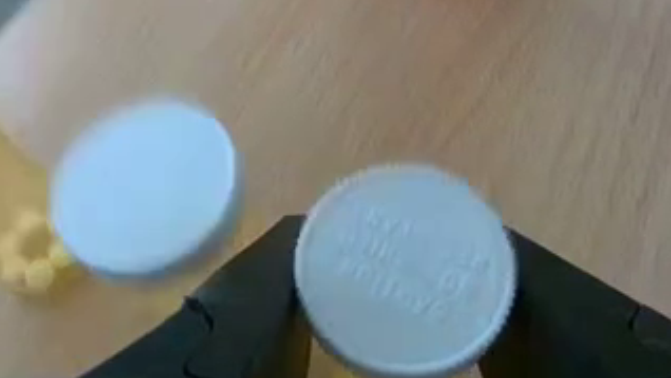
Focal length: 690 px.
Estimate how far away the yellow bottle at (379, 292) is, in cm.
8.3
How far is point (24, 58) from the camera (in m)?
0.18
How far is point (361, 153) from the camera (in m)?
0.16
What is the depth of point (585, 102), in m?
0.16
